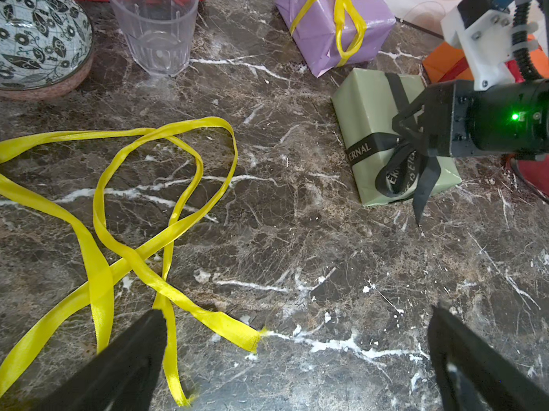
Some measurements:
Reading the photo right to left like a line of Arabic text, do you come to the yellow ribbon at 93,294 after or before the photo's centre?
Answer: after
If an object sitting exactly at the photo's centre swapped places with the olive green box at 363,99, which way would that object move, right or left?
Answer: right
